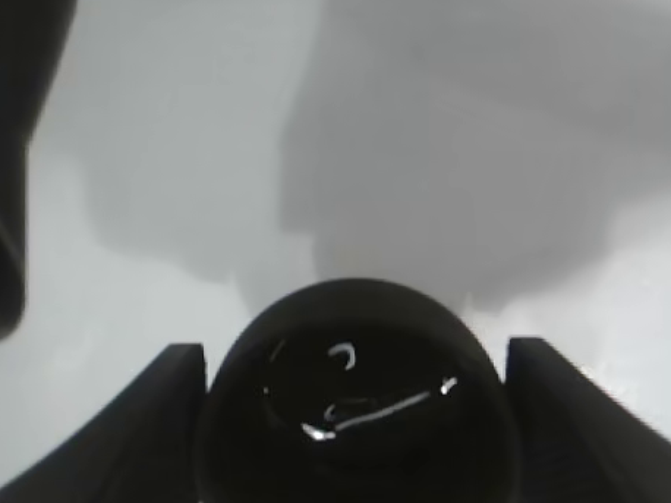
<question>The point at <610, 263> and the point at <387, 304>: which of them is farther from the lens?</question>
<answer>The point at <610, 263>.</answer>
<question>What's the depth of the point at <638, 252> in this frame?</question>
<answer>0.148 metres.</answer>
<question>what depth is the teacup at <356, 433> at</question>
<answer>0.139 metres.</answer>
